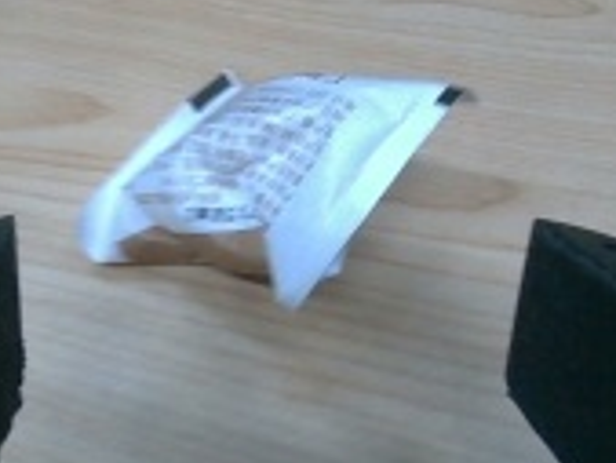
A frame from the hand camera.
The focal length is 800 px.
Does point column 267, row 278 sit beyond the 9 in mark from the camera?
nope
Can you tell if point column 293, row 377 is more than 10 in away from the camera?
nope
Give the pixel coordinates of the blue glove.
no blue glove in view
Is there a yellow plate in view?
nope
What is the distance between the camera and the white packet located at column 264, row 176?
4.9 in
